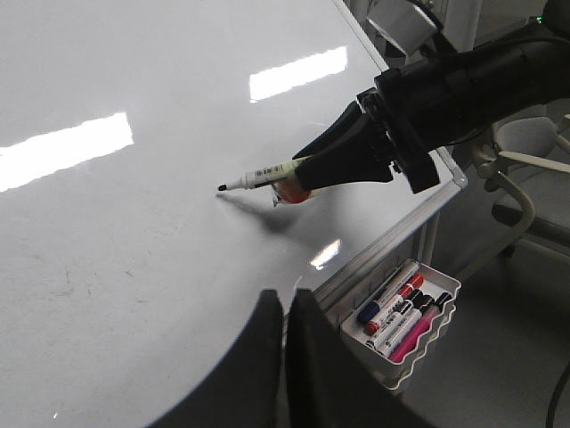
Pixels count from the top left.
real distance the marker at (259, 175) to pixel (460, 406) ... 47 inches
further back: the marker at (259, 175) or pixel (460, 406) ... Pixel (460, 406)
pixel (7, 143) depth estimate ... 11 inches
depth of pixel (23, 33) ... 13 inches
